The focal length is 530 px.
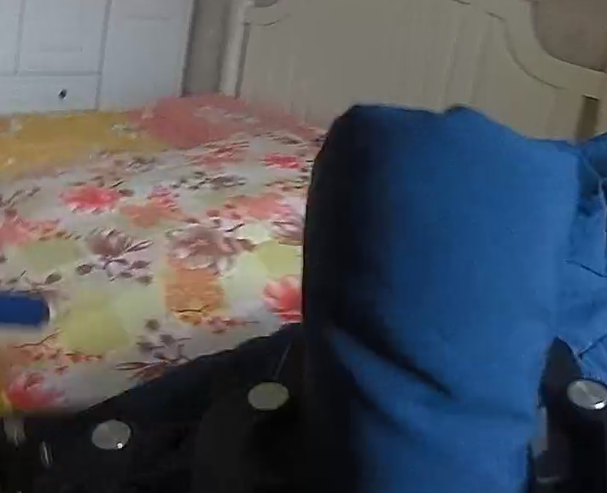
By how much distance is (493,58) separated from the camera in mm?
1246

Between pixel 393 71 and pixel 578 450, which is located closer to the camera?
pixel 578 450

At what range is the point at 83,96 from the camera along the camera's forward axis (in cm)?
199.8

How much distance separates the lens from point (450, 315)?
0.242 ft

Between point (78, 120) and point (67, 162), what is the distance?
1.04 metres

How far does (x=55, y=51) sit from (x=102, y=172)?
5.082ft

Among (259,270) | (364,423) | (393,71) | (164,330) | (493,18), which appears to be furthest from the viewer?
(393,71)

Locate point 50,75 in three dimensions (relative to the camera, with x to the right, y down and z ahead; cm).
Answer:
(-104.4, -61.7, 185.6)

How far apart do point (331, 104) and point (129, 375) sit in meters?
1.42

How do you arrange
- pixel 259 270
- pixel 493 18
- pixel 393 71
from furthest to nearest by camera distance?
pixel 393 71 > pixel 493 18 > pixel 259 270

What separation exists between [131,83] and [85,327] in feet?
6.45

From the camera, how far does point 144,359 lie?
15.93 inches

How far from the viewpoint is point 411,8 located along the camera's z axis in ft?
4.55

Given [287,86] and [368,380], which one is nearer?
[368,380]

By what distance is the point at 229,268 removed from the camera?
0.51m

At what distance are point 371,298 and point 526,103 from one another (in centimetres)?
131.2

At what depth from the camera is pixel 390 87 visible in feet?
4.91

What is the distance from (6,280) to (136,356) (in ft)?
0.48

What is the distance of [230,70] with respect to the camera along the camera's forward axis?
1.99m

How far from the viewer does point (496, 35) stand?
1226mm

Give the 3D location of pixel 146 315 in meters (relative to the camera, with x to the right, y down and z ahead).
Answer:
(-0.137, 0.061, 0.438)

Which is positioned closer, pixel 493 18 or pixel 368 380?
pixel 368 380

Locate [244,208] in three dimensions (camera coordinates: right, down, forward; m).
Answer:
(-0.067, -0.041, 0.595)
